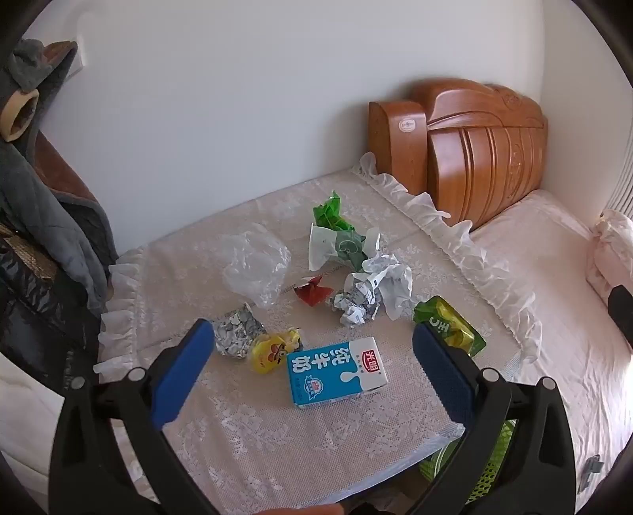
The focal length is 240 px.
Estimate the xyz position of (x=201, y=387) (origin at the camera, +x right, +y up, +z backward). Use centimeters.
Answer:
(-15.2, -17.8, -27.8)

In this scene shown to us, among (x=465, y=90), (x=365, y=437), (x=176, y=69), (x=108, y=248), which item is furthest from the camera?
(x=465, y=90)

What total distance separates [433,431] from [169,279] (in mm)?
505

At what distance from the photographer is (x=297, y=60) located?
0.390 meters

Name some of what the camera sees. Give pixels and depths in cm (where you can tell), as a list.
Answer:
- yellow wrapper (271, 350): 28.5 cm
- lace-covered table (237, 435)
- green-and-white wrapper (336, 238): 37.1 cm
- green-yellow pouch (451, 326): 27.3 cm
- blue-and-white milk carton (336, 372): 24.6 cm
- silver foil wrapper (235, 332): 33.5 cm

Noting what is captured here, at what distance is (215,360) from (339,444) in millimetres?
201

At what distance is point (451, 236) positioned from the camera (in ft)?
1.334

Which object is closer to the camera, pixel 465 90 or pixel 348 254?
pixel 348 254

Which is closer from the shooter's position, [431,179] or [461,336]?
[461,336]

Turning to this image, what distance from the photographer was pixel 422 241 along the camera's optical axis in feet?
1.378

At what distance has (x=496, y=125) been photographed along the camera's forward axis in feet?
1.998

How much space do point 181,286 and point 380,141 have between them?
0.542 meters

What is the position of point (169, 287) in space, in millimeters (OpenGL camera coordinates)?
(-271, -54, -405)

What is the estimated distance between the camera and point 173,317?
1.177 feet

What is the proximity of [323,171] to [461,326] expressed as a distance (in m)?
0.493

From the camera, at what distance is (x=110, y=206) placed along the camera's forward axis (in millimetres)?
407

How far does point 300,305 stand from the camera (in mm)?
360

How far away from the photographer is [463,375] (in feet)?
0.208
